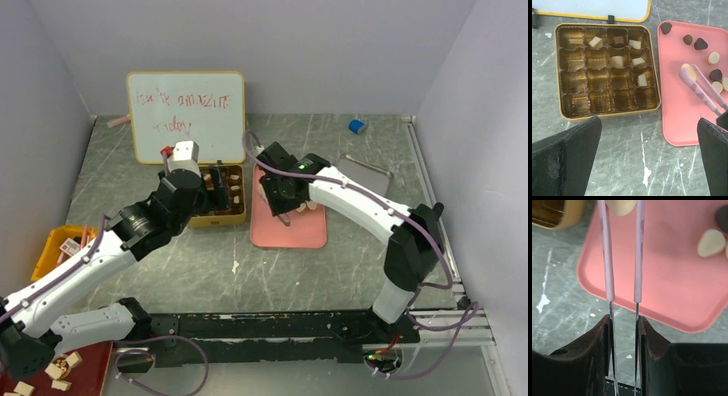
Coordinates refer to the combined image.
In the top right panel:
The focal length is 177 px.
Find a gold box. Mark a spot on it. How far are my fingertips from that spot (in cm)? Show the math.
Where the fingertips would meet: at (648, 119), depth ≈ 14.9 cm
Gold box: at (557, 69), depth ≈ 30.3 cm
Forward = object depth − fingertip depth = 30.3 − 14.9 = 15.4 cm
Right of the fingertips ≈ -16.4 cm
Down from the fingertips ≈ -6.9 cm
Distance = √(forward² + right² + down²) = √(15.4² + (-16.4)² + (-6.9)²) = 23.5 cm
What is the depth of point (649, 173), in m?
0.369
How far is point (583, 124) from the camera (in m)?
0.118
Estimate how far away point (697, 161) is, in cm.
40.5
